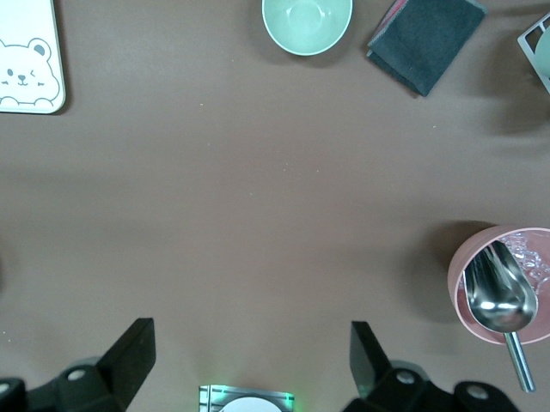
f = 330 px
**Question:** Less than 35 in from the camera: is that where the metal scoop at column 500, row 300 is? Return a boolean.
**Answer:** true

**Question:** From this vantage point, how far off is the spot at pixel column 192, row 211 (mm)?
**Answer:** 576 mm

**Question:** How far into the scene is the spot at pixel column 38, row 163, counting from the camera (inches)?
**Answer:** 22.2 in

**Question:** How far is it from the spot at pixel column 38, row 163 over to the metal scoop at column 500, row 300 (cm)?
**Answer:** 79.5 cm

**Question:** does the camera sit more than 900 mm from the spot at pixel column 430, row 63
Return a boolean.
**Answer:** false

